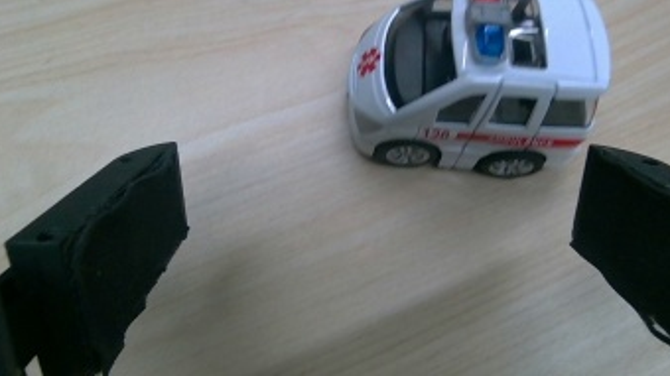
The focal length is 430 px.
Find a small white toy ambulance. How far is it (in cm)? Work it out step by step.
Pixel: (481, 89)
Edge pixels: (350, 65), (603, 91)
Size in pixels = √((603 - 350)² + (91 - 65)²) = 254 px
Physical size ≈ 5.9 cm
Distance = focal length · physical size / size in pixels = 430 · 5.9 / 254 = 10.0 cm
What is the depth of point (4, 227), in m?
0.112
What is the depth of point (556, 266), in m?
0.112
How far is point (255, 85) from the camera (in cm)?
13.2
